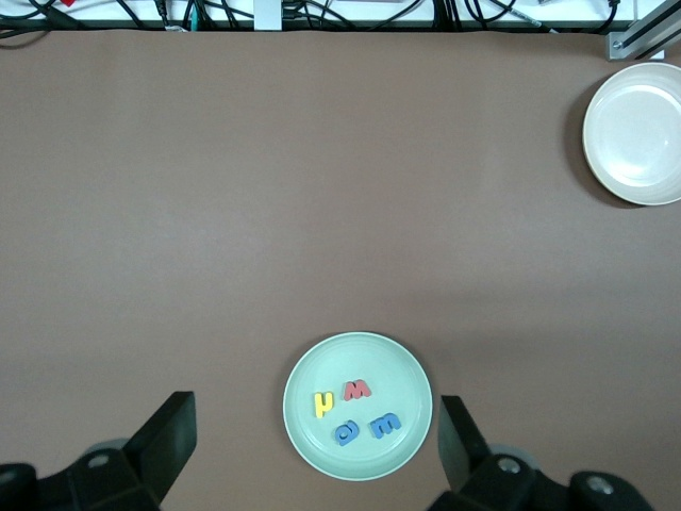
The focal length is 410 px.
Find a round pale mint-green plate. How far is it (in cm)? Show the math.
Position in the image: (355, 356)
Edge pixels: (283, 406), (431, 406)
Apparent span = 431 - 283 = 148 px
Physical span ≈ 19.8 cm
Depth = focal length × physical span / apparent span = 410 × 19.8 / 148 = 54.9 cm
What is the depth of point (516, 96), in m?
0.589
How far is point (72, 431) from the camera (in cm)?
55.8
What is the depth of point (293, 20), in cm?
58.5
